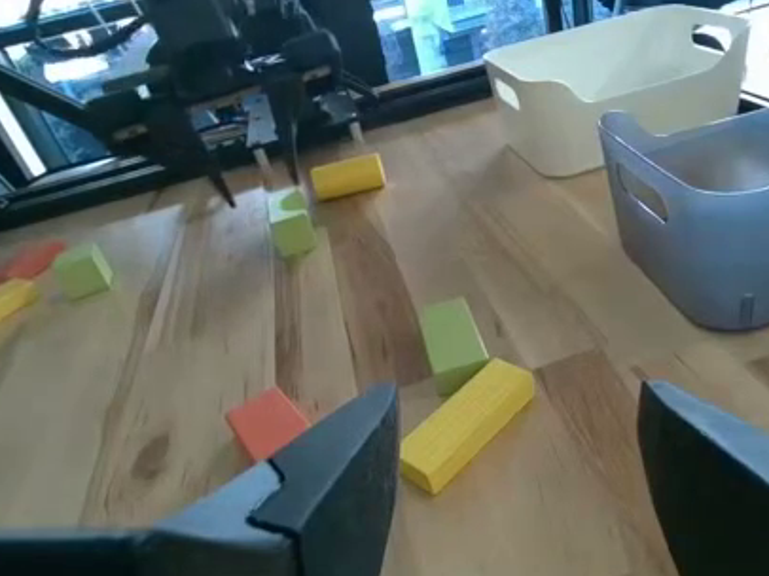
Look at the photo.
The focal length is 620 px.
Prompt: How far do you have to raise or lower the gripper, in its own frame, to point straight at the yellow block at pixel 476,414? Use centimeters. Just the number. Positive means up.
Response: -9.1

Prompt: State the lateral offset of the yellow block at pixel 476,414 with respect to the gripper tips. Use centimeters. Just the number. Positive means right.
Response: -0.7

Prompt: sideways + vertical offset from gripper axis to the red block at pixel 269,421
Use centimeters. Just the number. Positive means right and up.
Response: -10.7, -10.4

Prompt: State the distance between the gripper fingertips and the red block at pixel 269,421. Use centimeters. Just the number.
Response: 22.1

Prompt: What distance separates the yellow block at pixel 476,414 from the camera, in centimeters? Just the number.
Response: 28.0

